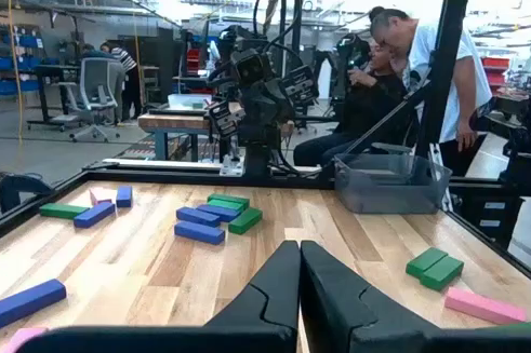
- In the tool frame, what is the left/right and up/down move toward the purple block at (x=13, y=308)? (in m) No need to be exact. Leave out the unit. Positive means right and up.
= (-0.26, -0.16)
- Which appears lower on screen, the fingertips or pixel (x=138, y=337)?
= pixel (x=138, y=337)
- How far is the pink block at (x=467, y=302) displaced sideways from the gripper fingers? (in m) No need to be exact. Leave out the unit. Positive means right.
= +0.21
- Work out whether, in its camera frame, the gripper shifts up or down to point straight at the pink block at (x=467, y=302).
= down
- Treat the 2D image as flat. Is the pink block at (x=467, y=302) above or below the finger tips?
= below
